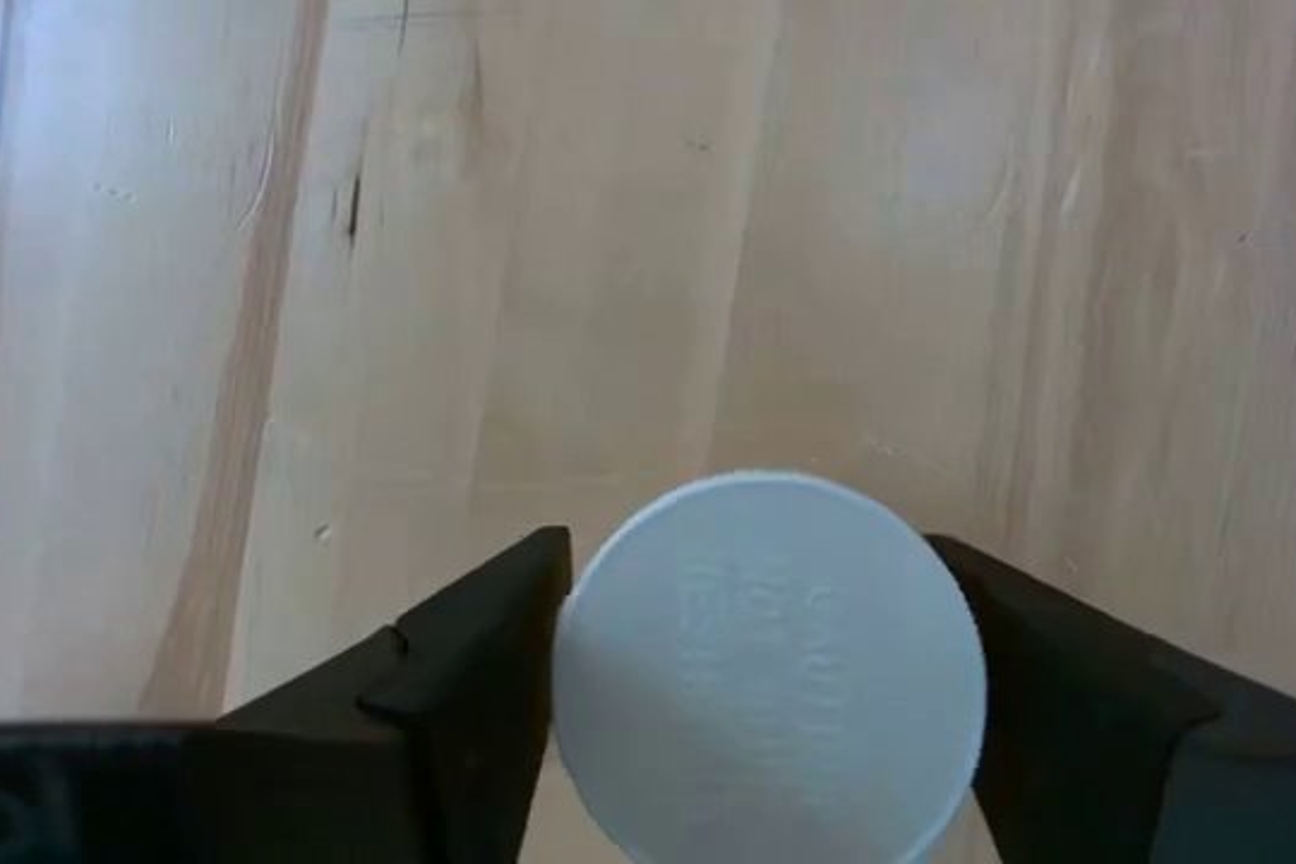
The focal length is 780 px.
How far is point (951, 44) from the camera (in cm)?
14.1
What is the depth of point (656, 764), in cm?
7.8
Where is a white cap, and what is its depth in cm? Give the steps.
Position in the image: (769, 670)
Opposite edges: (555, 668), (982, 668)
Apparent size = 982 - 555 = 427 px
Physical size ≈ 4.3 cm
Depth = focal length * physical size / apparent size = 780 * 4.3 / 427 = 7.9 cm
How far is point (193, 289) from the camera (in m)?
0.154
